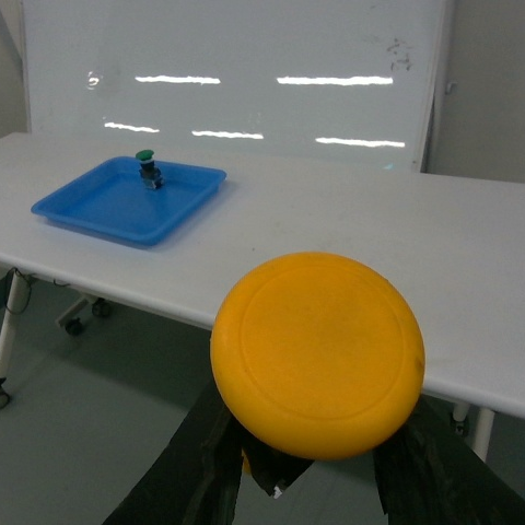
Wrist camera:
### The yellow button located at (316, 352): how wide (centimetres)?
Maybe 3.7 cm.

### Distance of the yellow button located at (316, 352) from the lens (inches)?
I'd estimate 2.9 in.

